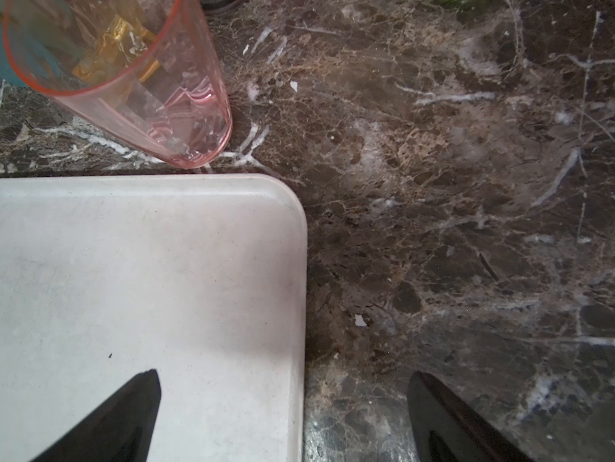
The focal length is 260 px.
Question: Estimate depth: point [292, 51].
Answer: The z-distance from the camera to point [292, 51] is 19.6 cm.

Question: Estimate depth: point [48, 131].
Answer: The z-distance from the camera to point [48, 131] is 19.5 cm.

Question: Estimate depth: point [429, 176].
Answer: The z-distance from the camera to point [429, 176] is 17.5 cm.

Question: Estimate depth: point [534, 61].
Answer: The z-distance from the camera to point [534, 61] is 18.5 cm.

Question: Estimate depth: point [165, 221].
Answer: The z-distance from the camera to point [165, 221] is 17.3 cm.

